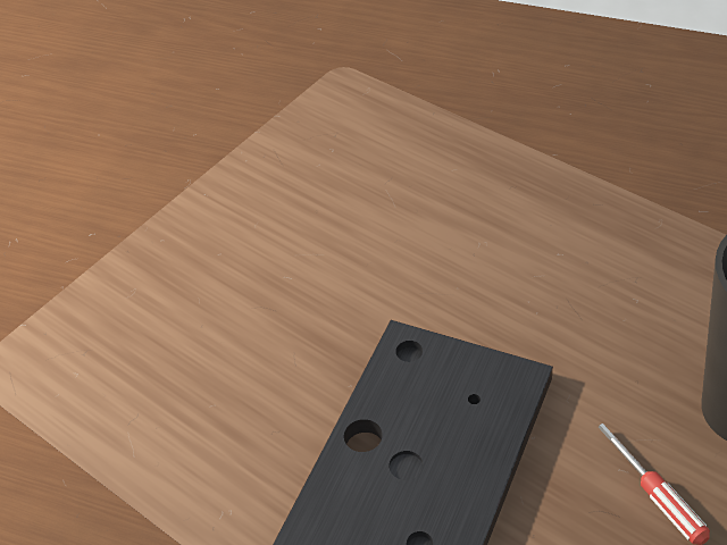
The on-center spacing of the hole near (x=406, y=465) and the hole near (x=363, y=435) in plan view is 2.9 centimetres.
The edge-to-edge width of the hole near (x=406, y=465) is 1.7 centimetres.
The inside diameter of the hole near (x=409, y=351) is 1.5 centimetres.
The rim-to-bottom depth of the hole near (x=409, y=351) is 0.6 centimetres.
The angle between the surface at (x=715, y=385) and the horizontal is 85 deg.
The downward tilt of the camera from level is 48 deg.
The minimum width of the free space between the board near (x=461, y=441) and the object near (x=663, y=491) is 3.2 centimetres.
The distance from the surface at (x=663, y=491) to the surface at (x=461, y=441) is 10.1 centimetres.
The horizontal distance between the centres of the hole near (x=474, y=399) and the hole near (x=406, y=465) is 5.3 centimetres.
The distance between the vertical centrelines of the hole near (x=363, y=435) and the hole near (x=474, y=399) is 6.1 centimetres.
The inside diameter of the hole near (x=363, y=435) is 2.0 centimetres.
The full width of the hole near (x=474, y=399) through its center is 0.7 centimetres.
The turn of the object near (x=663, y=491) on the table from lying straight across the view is 60 deg.
